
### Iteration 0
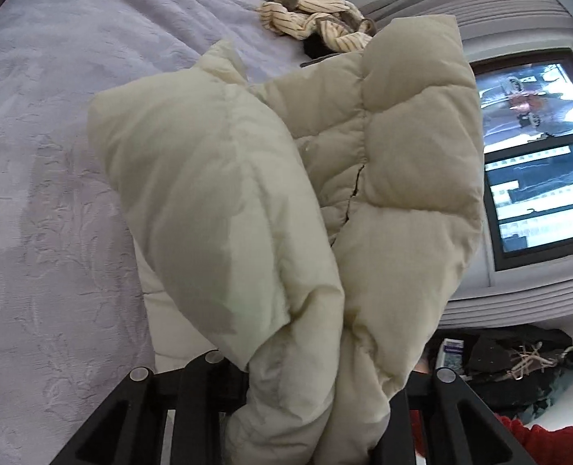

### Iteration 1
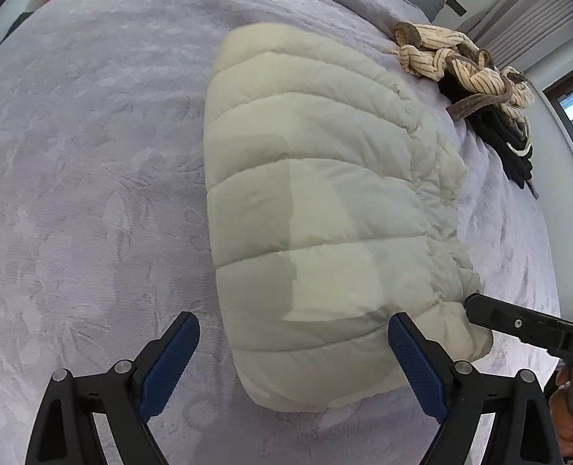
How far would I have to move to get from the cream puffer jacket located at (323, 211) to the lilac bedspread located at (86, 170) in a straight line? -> 20.4 centimeters
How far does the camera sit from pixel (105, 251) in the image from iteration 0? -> 14.6 centimeters
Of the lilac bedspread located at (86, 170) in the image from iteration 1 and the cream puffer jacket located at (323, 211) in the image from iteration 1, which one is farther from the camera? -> the lilac bedspread
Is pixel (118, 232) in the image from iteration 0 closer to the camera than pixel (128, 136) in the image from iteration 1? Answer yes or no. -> yes
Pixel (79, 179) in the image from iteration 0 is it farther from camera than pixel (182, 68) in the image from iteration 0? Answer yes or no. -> no
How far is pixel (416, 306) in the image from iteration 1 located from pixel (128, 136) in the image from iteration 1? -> 26.2 centimeters
